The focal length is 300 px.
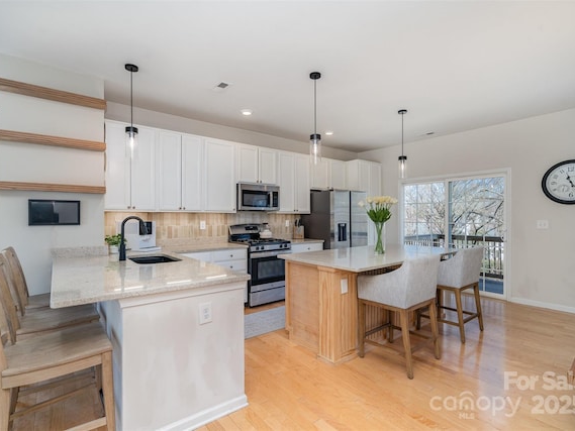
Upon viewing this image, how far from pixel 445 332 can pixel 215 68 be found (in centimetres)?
358

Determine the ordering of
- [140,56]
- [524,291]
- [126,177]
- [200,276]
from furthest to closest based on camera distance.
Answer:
1. [524,291]
2. [126,177]
3. [140,56]
4. [200,276]

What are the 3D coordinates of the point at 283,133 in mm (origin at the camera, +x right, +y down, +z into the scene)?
(-71, -1373, 5066)

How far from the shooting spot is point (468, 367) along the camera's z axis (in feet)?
8.27

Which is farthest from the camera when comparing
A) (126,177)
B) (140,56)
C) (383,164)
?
(383,164)

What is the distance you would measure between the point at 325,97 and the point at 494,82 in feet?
5.65

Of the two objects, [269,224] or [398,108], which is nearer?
[398,108]

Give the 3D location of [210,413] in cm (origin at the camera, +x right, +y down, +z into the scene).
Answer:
(-48, 122, 187)

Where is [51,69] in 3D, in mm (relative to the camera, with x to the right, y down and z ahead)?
(-2187, -1355, 2775)

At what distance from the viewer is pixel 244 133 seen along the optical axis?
4.88 meters

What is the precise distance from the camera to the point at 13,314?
174cm

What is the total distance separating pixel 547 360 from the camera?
2.64m

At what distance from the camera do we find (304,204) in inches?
205

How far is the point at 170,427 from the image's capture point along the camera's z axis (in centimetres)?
173

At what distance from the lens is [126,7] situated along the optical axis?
1.98 meters

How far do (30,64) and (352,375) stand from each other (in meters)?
3.87

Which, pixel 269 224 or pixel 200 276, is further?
pixel 269 224

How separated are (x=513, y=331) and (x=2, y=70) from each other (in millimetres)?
5572

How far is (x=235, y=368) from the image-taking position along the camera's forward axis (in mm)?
1983

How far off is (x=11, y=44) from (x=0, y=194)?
4.08 feet

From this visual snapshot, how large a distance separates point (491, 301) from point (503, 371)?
2437 mm

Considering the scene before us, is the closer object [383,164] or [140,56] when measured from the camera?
[140,56]

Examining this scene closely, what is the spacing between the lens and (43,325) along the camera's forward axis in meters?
1.90
